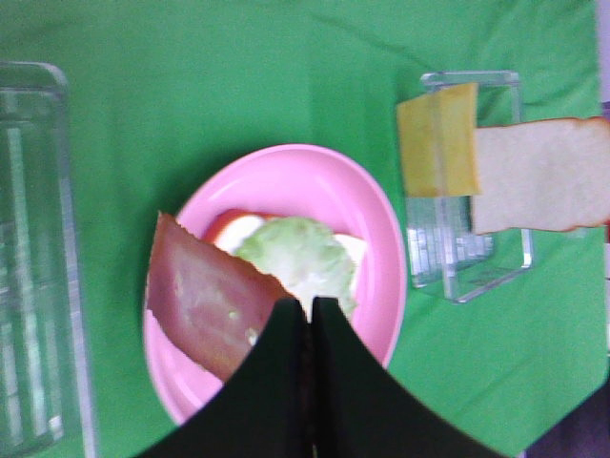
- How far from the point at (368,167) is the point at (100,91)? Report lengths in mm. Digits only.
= 219
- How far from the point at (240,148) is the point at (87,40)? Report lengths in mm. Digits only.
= 112
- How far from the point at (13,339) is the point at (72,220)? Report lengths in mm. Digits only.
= 78
